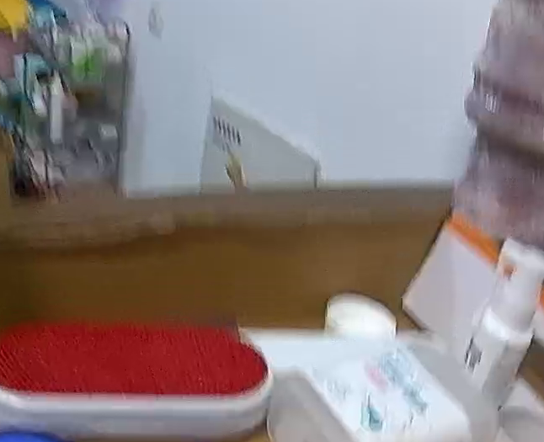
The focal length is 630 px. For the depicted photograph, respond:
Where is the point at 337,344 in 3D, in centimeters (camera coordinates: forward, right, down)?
(30.9, 3.3, 6.1)

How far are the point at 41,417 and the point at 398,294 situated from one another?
239 mm

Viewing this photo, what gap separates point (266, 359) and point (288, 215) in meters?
0.09

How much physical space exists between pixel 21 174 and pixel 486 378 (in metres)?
2.00

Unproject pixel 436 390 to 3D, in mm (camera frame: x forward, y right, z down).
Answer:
(256, 72, 69)

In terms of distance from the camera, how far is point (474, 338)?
0.967ft

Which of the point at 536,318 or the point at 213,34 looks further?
the point at 213,34

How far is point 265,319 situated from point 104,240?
0.349 ft

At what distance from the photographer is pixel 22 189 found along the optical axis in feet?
6.65

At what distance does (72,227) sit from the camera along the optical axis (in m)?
0.28

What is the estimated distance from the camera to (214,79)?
1.49 metres

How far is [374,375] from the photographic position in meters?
0.26

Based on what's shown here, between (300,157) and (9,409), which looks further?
(300,157)

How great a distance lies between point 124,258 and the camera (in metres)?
0.29

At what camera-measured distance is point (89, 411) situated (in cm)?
23.2

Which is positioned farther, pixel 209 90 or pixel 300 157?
pixel 209 90

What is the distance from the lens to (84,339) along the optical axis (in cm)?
26.2

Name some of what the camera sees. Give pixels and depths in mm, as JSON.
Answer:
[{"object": "white pack", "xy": [380, 422], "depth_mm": 232}, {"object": "red-topped white case", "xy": [123, 373], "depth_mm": 249}]
